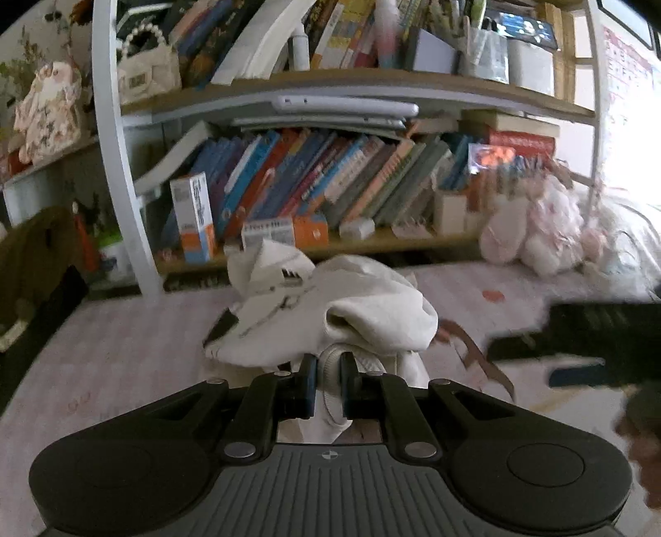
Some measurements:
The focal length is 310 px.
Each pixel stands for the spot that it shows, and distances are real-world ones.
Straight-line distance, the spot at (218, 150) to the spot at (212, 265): 8 inches.
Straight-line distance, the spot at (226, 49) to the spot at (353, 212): 15 inches.
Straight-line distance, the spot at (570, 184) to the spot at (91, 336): 39 inches.
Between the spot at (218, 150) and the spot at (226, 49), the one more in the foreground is the spot at (226, 49).
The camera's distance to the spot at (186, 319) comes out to 17 inches.
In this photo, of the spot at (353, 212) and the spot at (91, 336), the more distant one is the spot at (353, 212).
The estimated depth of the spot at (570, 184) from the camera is 20 inches.
